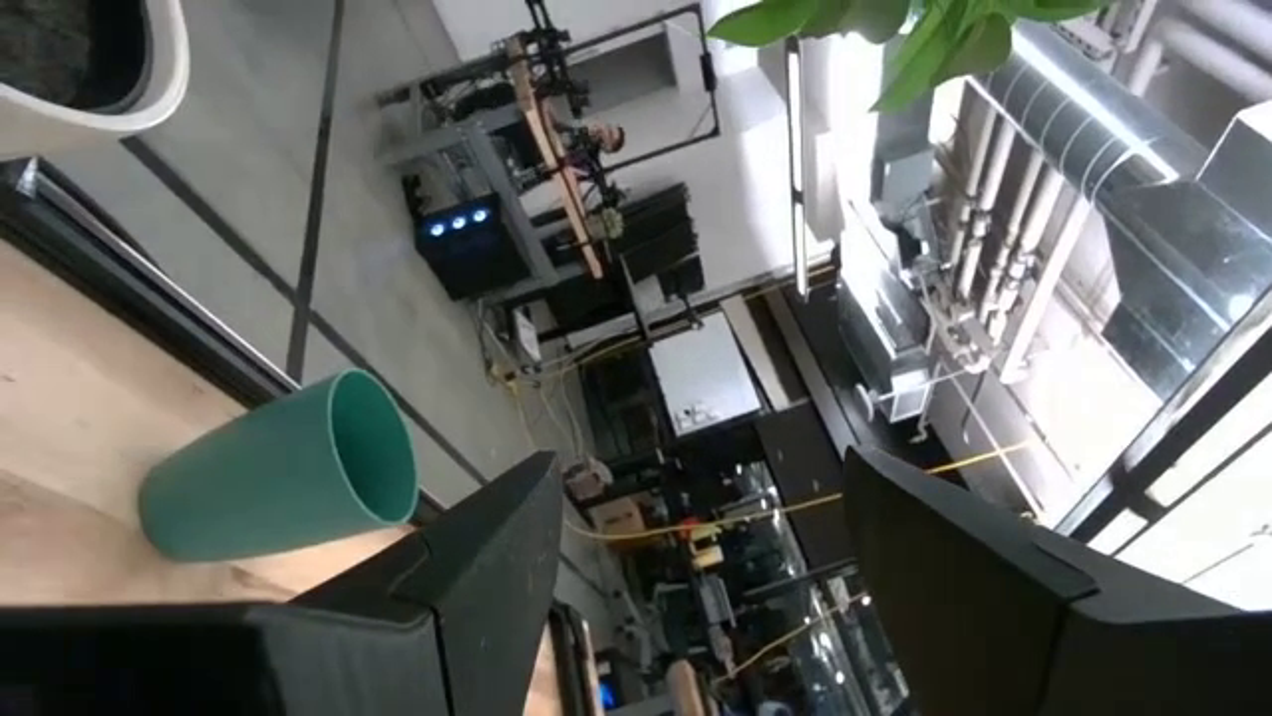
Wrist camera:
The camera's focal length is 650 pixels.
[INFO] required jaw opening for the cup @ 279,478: 6.7 cm
